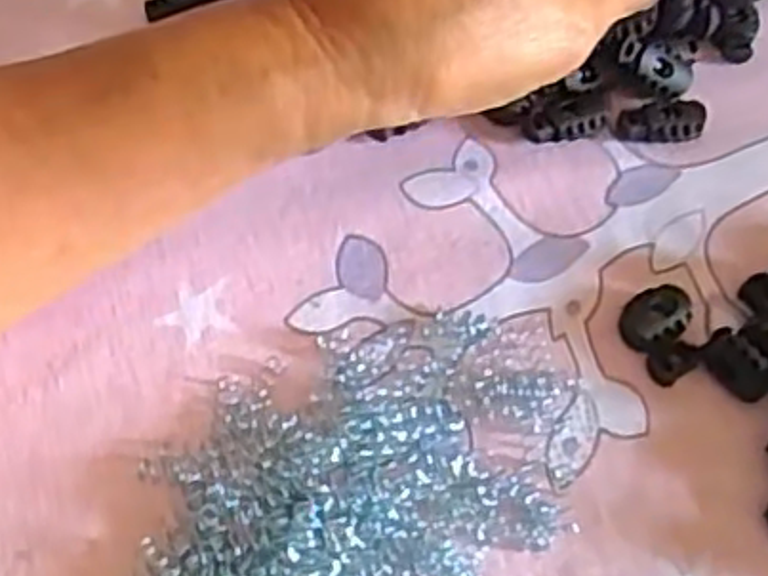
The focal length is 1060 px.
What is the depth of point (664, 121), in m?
0.357
